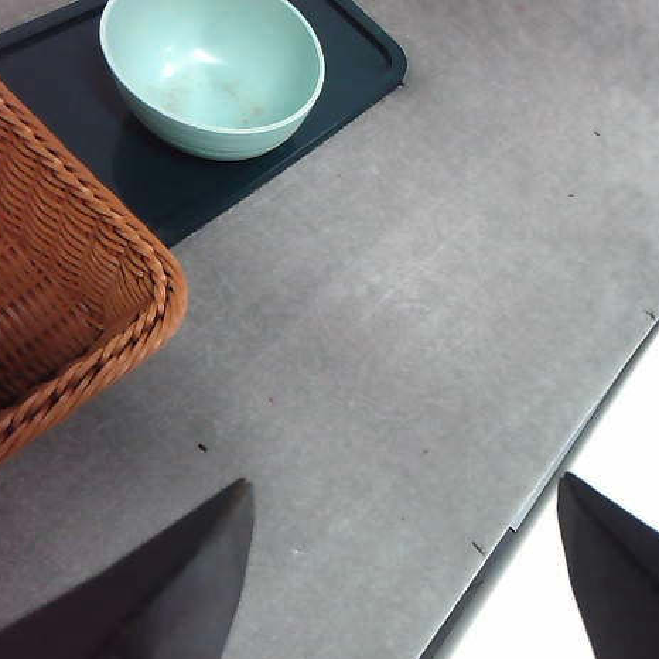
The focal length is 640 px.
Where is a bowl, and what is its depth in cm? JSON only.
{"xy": [222, 77], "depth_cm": 41.8}
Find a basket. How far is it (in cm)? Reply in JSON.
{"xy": [88, 290], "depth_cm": 32.6}
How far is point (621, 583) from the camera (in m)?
0.09
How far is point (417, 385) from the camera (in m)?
0.38
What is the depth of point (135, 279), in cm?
30.1
